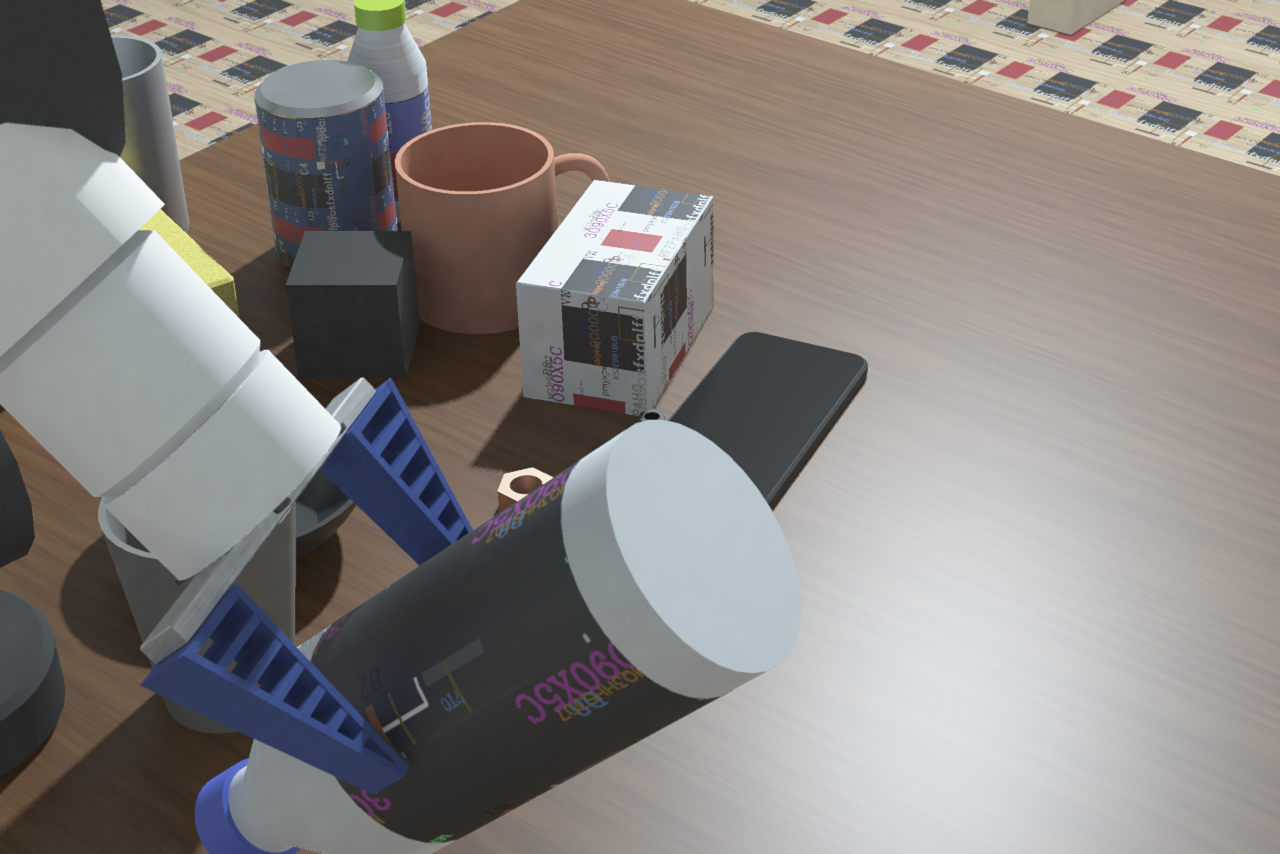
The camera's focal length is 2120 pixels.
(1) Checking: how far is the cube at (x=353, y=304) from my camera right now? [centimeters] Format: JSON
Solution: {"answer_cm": 114}
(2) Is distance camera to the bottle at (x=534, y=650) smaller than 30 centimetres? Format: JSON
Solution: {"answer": false}
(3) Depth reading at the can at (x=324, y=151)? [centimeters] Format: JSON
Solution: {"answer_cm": 121}
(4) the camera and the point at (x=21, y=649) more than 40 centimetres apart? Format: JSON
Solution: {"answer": true}
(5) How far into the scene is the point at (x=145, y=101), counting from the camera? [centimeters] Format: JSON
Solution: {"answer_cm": 124}
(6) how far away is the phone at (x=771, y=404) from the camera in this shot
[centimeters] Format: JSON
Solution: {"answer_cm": 112}
